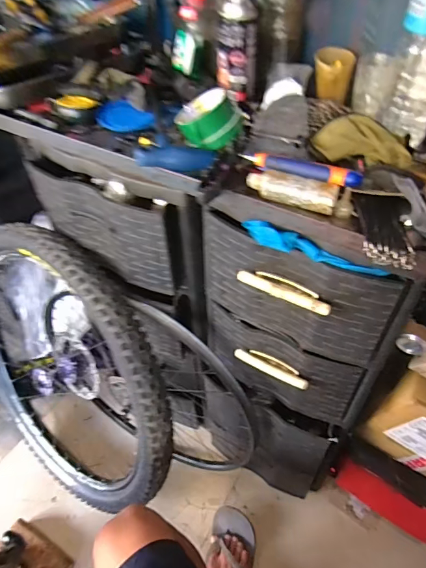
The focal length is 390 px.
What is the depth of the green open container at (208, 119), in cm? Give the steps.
Opposite edges: (186, 142), (237, 107)
True size: about 9.2 cm
Apparent size = sqrt((237 - 186)^2 + (142 - 107)^2) = 62 px
Depth = focal length * true size / apparent size = 390 * 9.2 / 62 = 57.9 cm
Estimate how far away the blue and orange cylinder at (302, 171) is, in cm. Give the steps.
Opposite edges: (242, 155), (362, 182)
True size: about 16.1 cm
Apparent size = sqrt((362 - 242)^2 + (182 - 155)^2) = 123 px
Depth = focal length * true size / apparent size = 390 * 16.1 / 123 = 51.0 cm
